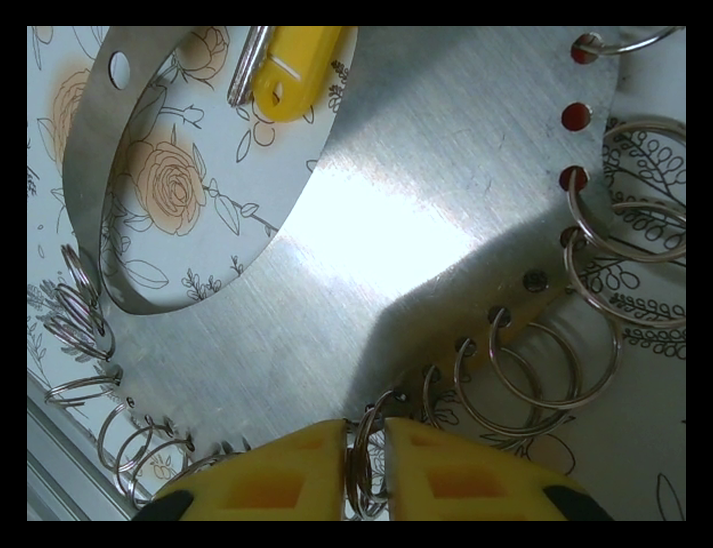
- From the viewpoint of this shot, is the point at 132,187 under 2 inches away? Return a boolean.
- false
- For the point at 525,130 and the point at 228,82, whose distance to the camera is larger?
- the point at 228,82
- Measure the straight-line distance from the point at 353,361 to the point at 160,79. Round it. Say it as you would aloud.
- four inches
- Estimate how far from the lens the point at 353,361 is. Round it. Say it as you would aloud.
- four inches
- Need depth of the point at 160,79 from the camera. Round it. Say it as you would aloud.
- five inches
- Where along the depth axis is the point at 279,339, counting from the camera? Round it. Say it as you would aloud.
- five inches
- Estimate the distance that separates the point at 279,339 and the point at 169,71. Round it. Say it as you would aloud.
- three inches
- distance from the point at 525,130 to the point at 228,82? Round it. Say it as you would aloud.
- three inches
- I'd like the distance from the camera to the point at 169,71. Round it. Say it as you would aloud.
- five inches
